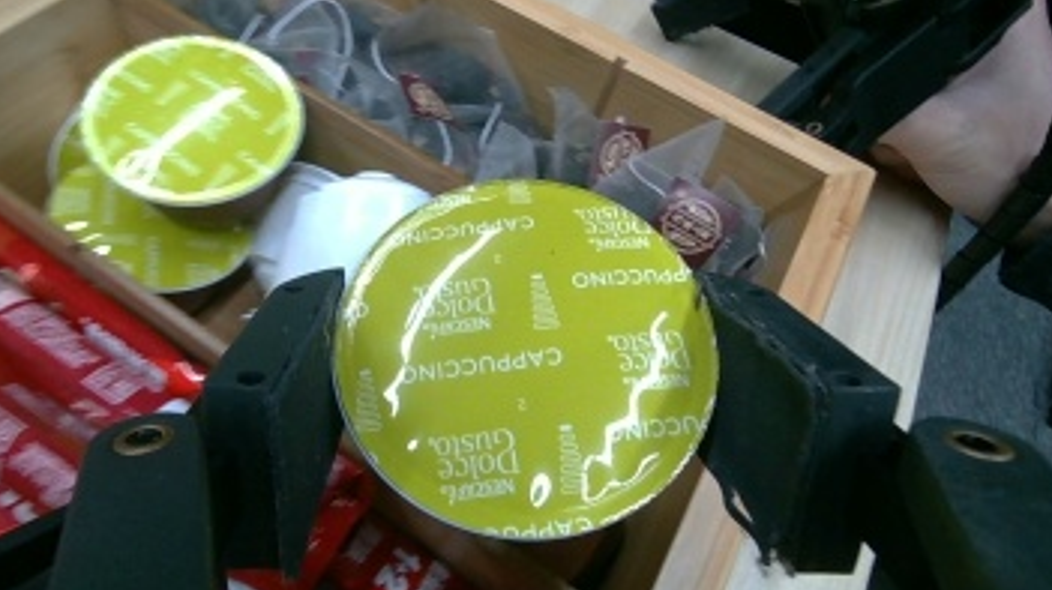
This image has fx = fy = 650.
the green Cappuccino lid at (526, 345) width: 0.05 m.
